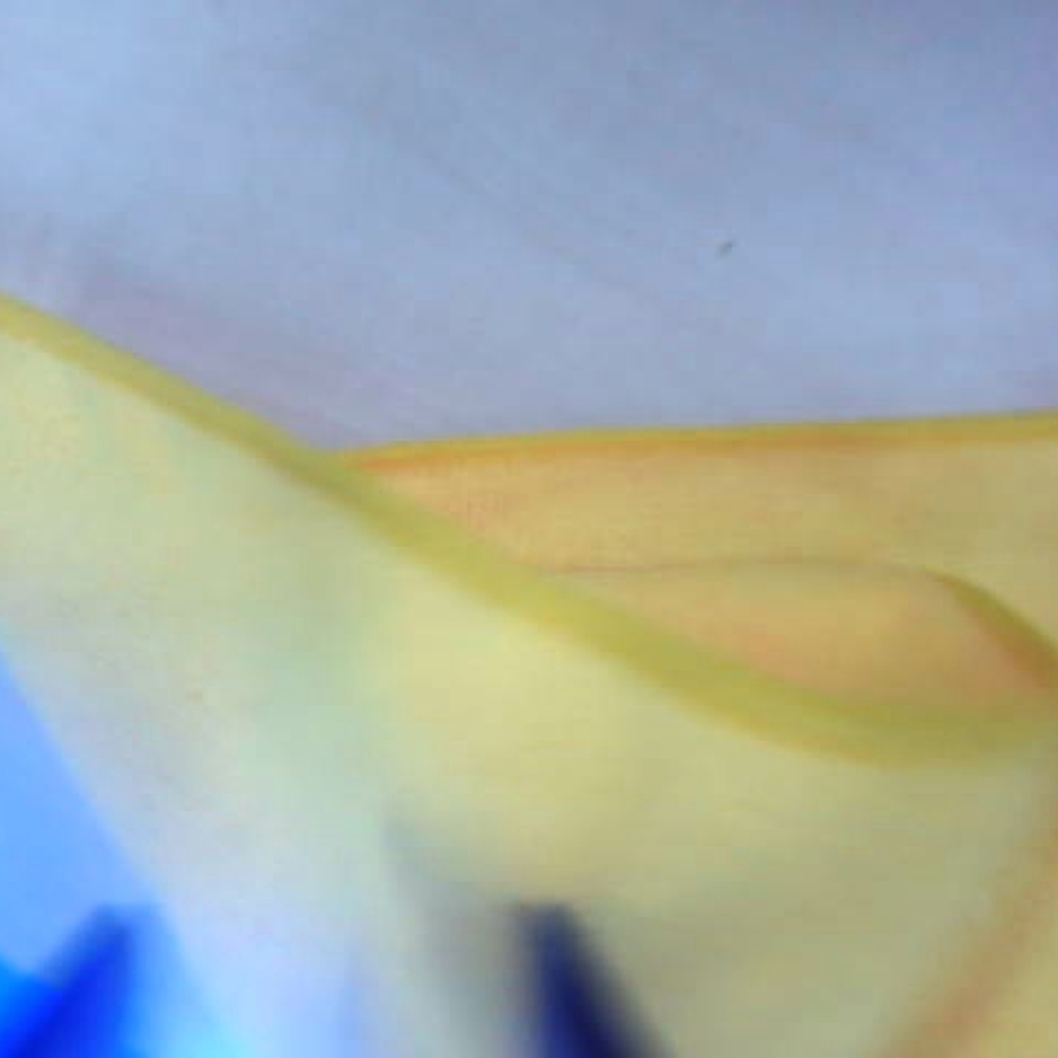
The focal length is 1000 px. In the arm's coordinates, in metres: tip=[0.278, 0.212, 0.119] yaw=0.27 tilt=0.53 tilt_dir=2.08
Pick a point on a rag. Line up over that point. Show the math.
Rag: at (437, 728)
Going straight down, the gripper lands at: (449, 715)
Gap right in the picture ~ -0.002 m
Gap up in the picture ~ -0.003 m
Picture right, in the arm's axes = (cos(yaw), sin(yaw)) = (cos(0.27), sin(0.27)) = (0.964, 0.267)
Picture up, in the arm's axes = (-sin(yaw), cos(yaw)) = (-0.267, 0.964)
Move = gap right * picture right + gap up * picture up = -0.002 * (0.964, 0.267) + (-0.003) * (-0.267, 0.964) = (-0.001, -0.003) m
Target = tip + move = (0.278, 0.212) + (-0.001, -0.003) = (0.277, 0.209) m
Length of the move = sqrt((-0.001)**2 + (-0.003)**2) = 0.003 m
Lined up to begin with (within 0.02 m)? 0.003 < 0.02, so yes
